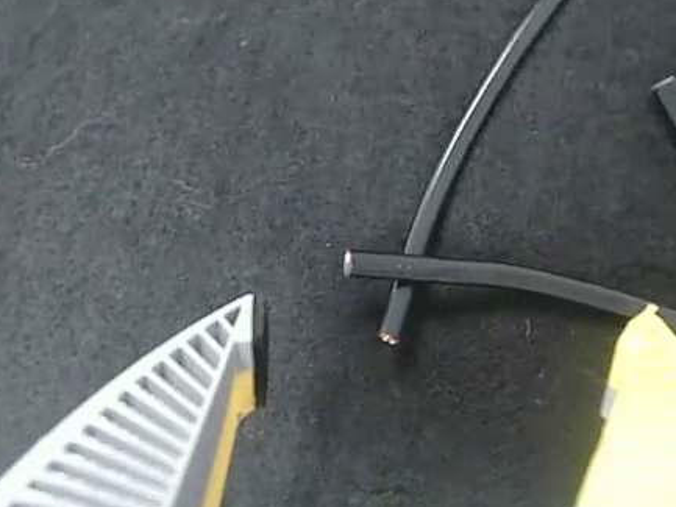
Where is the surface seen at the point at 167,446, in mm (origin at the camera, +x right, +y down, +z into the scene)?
(-22, 25, 93)

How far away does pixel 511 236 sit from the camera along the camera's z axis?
6.19 inches

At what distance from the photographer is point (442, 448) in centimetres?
15.7

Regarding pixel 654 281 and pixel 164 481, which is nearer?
pixel 164 481

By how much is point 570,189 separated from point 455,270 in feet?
0.101

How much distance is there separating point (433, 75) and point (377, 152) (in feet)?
0.069

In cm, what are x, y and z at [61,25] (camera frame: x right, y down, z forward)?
(-6.2, -5.1, 15.4)

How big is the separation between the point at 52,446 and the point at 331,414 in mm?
74

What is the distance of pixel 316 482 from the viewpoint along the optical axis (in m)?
0.156

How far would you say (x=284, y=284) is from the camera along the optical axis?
15.5 centimetres

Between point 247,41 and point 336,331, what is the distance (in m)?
0.067

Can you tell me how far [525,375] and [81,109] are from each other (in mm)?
113

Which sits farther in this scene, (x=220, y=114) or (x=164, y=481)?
(x=220, y=114)

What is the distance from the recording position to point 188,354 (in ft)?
0.364

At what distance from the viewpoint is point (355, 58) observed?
0.156 metres

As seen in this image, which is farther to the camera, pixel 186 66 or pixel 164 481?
pixel 186 66

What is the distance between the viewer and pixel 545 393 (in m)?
0.157

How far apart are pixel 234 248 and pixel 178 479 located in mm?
73

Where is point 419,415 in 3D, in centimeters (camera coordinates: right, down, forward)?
(1.7, 3.5, 15.6)

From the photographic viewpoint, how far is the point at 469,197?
6.18 inches

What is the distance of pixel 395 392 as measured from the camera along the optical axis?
6.15 inches
